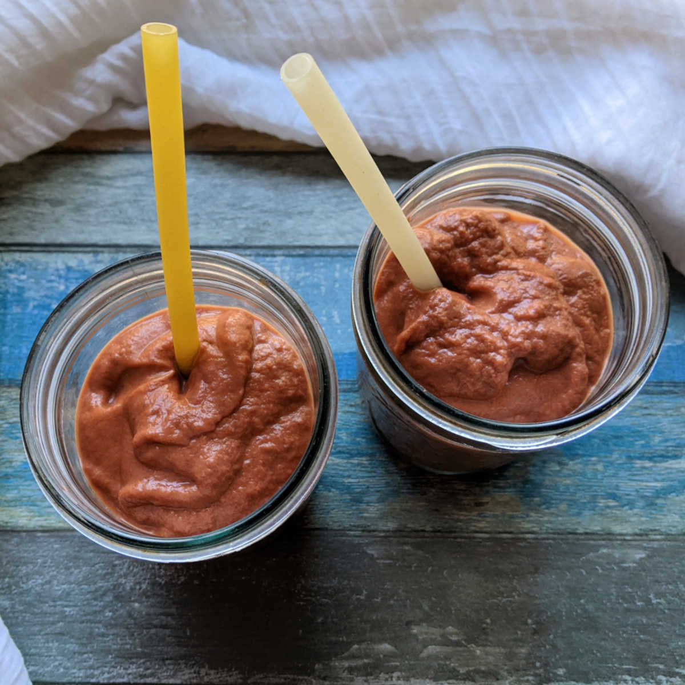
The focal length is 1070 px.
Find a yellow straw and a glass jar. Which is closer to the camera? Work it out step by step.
Yellow straw: at (170, 185), depth: about 28.0 cm
Glass jar: at (584, 227), depth: about 36.7 cm
Comparison: 28.0 < 36.7
Answer: yellow straw
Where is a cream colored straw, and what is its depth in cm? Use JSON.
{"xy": [357, 165], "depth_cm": 30.4}
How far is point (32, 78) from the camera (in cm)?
42.0
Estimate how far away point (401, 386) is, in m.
0.323
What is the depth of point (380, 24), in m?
0.419
